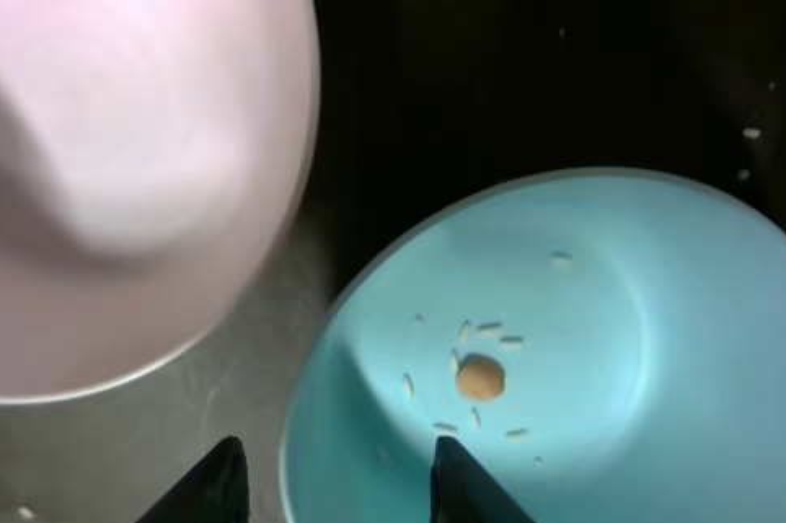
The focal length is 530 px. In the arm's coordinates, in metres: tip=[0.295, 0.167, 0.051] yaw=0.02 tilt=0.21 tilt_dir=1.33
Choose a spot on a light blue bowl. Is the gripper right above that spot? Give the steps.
Light blue bowl: pixel (582, 375)
Spot straight below the gripper: (325, 417)
Offset right in the image ≈ 0.075 m
Offset up in the image ≈ -0.002 m
Image right, in the arm's axes = (cos(yaw), sin(yaw)) = (cos(0.02), sin(0.02)) = (1.000, 0.020)
Image up, in the arm's axes = (-sin(yaw), cos(yaw)) = (-0.020, 1.000)
Move = offset right × image right + offset up × image up = 0.075 × (1.000, 0.020) + (-0.002) × (-0.020, 1.000) = (0.075, -0.001) m
Target = tip + move = (0.295, 0.167) + (0.075, -0.001) = (0.370, 0.166) m
Distance to move = √(0.075² + (-0.001)²) = 0.075 m
Lined up (within 0.02 m)? 0.075 ≥ 0.02, so no
